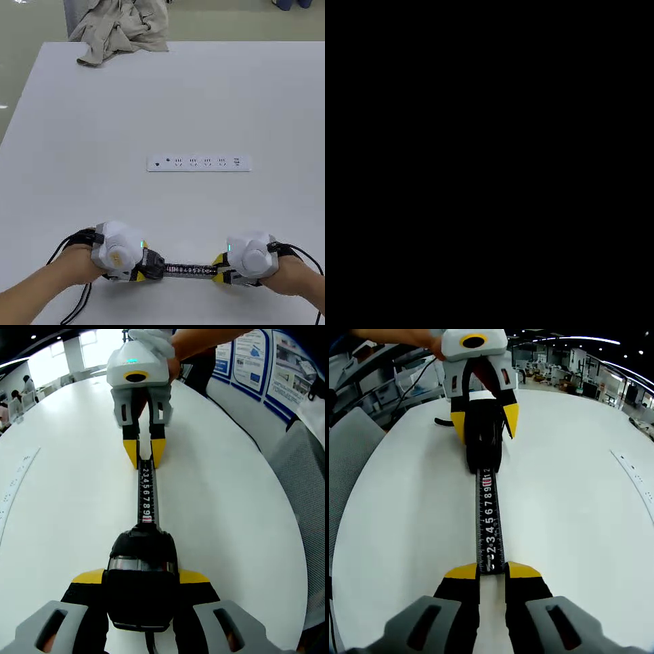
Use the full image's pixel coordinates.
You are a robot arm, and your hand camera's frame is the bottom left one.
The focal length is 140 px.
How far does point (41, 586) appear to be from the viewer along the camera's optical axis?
0.103 metres

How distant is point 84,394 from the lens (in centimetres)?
56.1

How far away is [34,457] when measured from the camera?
0.804ft

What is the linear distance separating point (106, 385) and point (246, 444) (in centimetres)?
87.4

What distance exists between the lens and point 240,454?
0.278 m

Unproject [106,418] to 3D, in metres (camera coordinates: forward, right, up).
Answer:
(0.340, -0.148, 0.205)

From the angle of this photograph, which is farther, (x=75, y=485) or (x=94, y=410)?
(x=94, y=410)

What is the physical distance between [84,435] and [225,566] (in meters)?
0.373

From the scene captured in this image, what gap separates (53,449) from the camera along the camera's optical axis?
258 mm

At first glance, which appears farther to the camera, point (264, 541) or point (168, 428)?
point (168, 428)

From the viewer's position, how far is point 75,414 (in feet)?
1.246

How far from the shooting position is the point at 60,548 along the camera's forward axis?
0.140 m

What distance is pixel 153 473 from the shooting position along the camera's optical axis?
0.708 ft

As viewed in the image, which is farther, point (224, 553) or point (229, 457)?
point (229, 457)

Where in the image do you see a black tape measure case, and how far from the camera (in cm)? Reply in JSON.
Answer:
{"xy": [142, 562], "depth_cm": 7.3}

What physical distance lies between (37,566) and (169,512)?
200mm

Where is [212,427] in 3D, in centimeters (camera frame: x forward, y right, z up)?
(33.7, 13.4, 16.9)

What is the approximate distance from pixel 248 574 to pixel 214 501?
114mm
